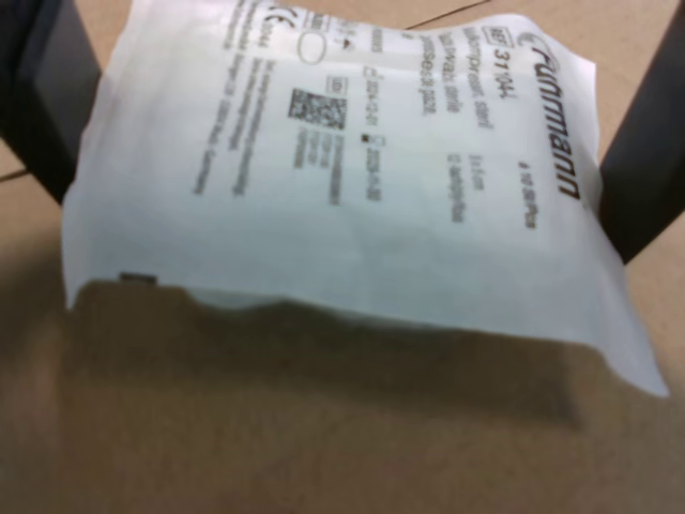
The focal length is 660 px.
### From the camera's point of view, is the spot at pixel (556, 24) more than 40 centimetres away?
No

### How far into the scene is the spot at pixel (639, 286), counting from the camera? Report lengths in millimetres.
About 117 millimetres

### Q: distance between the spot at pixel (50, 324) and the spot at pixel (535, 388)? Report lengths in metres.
About 0.075 metres

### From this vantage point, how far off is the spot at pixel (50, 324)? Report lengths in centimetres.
About 10.2 centimetres

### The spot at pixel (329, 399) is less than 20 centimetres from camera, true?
Yes

